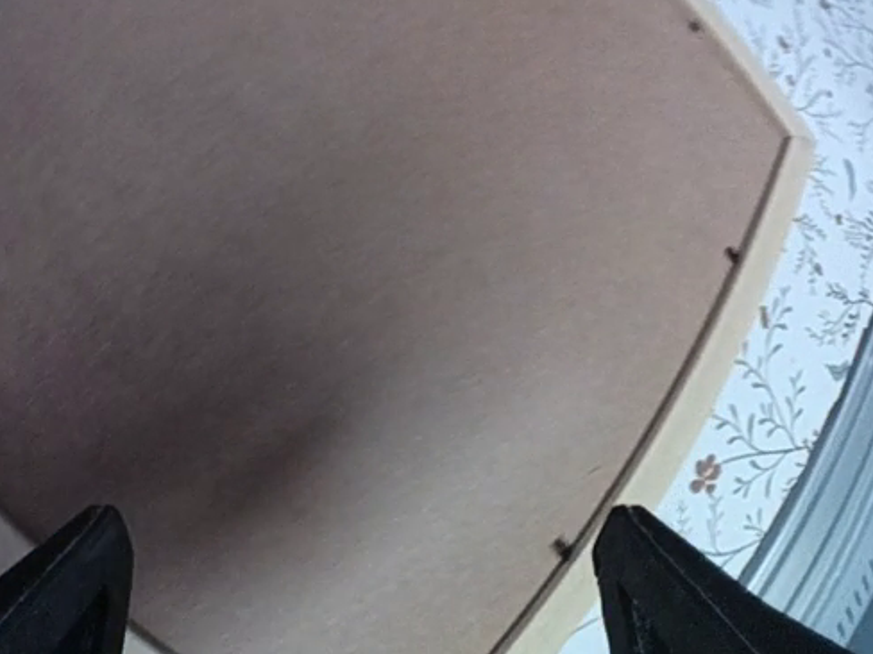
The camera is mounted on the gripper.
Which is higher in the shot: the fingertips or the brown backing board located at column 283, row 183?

The brown backing board located at column 283, row 183.

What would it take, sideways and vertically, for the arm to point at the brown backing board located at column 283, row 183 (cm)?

Left by 2.3 centimetres, up by 2.8 centimetres.

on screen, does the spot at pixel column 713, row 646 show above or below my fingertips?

Below.

